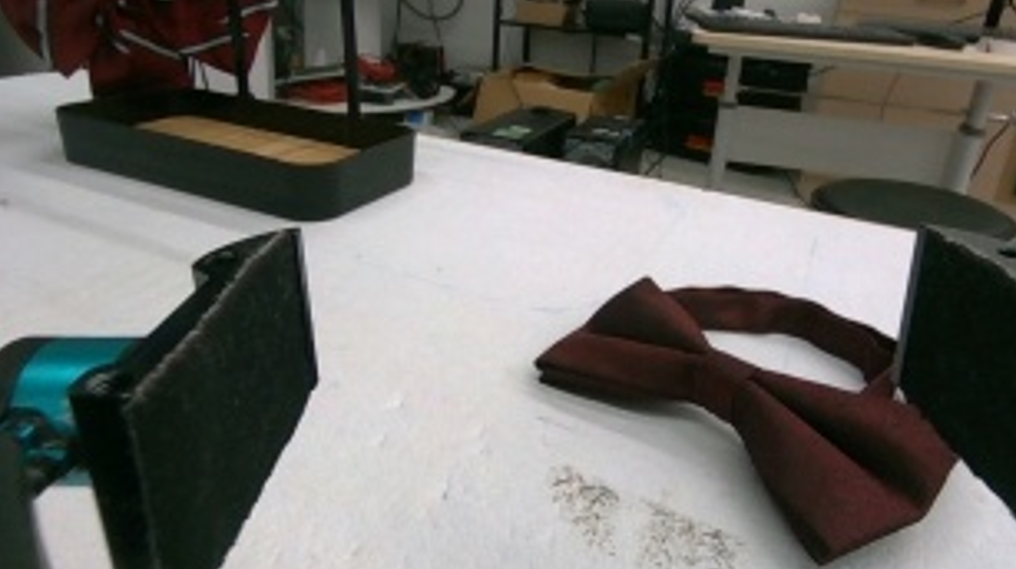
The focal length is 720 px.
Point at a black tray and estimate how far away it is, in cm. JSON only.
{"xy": [309, 193], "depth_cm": 35.1}
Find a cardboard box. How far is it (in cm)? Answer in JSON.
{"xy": [521, 87], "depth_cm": 273.0}
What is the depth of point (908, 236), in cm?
39.4
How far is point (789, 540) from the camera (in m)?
0.178
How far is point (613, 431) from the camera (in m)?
0.215
